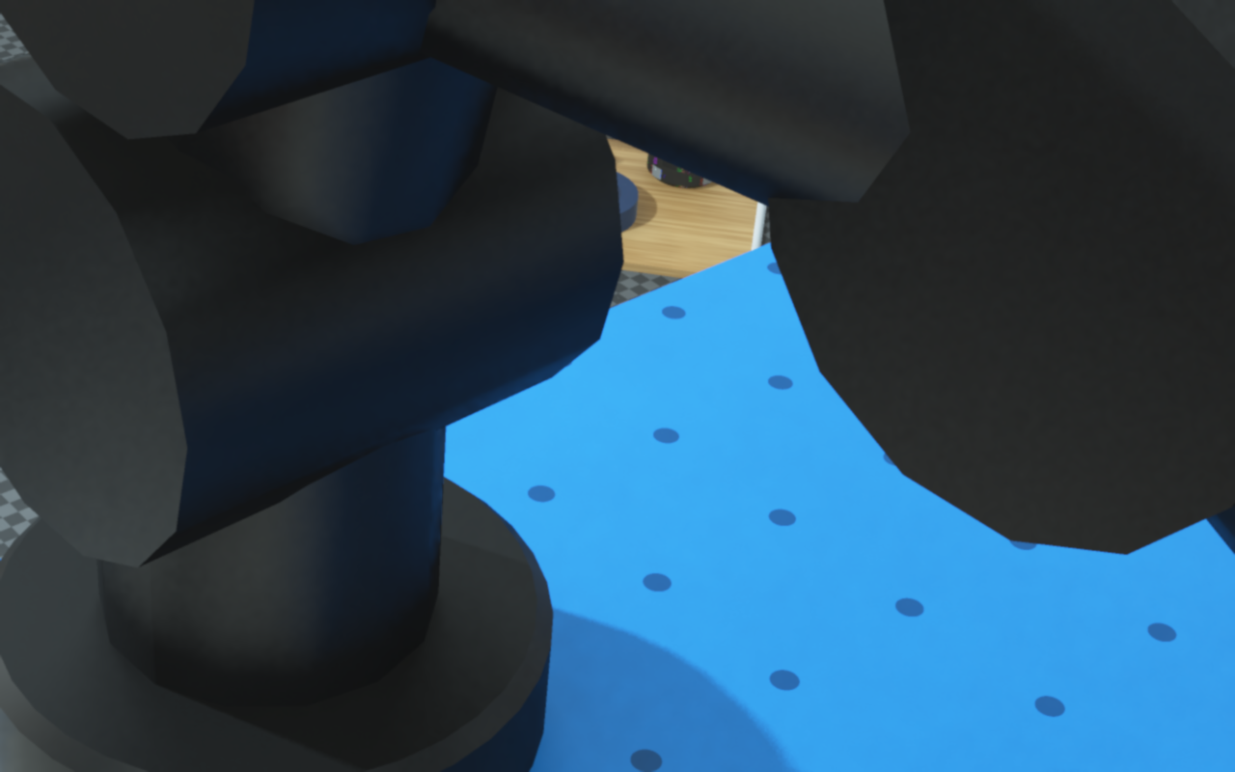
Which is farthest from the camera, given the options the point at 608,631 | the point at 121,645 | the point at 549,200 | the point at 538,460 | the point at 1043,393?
the point at 538,460

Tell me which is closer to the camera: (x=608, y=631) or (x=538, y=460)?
(x=608, y=631)

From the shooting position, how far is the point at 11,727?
1.513ft

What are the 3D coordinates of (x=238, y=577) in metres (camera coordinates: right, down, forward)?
(-0.077, 0.039, 0.443)

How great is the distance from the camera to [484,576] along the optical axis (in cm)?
50.6

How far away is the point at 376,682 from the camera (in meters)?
0.47

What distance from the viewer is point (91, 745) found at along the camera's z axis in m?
0.45

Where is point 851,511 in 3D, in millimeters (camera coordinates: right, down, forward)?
(64, 35, 598)

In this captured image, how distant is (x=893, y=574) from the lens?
577 mm

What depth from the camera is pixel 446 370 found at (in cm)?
42.5

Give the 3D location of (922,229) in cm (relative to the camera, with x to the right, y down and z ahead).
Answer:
(4.7, -2.4, 33.2)

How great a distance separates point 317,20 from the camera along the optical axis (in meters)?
0.33

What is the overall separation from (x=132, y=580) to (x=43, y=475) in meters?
0.04

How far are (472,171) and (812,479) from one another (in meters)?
0.22

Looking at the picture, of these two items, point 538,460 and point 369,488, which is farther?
point 538,460

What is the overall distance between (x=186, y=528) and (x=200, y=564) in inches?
1.76

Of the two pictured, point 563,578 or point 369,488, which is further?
point 563,578

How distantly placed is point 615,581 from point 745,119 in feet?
0.81

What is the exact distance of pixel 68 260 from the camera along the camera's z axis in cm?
39.0

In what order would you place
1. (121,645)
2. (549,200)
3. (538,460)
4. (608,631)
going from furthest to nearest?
(538,460), (608,631), (121,645), (549,200)

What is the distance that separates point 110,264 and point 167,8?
6.0 cm

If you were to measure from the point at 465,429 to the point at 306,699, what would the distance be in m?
0.16

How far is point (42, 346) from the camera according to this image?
41.1 cm
